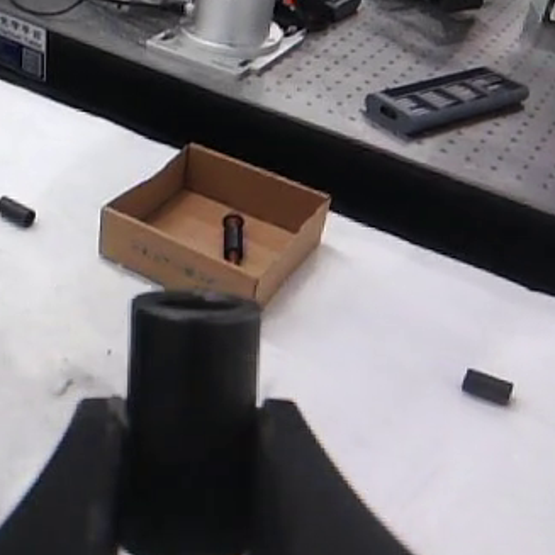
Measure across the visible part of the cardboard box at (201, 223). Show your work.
Physical span ≈ 16.6 cm
Edges: (123, 194), (301, 261)
Span in pixels = √((301 - 123)² + (261 - 194)²) = 190 px
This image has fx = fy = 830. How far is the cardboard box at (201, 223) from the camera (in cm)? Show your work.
Distance = focal length · physical span / span in pixels = 830 · 16.6 / 190 = 72.5 cm
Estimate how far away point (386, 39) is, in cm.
103.7
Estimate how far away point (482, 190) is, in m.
0.775
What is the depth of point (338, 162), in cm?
84.4
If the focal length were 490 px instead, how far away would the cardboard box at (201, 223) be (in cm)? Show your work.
Distance = focal length · physical span / span in pixels = 490 · 16.6 / 190 = 42.8 cm
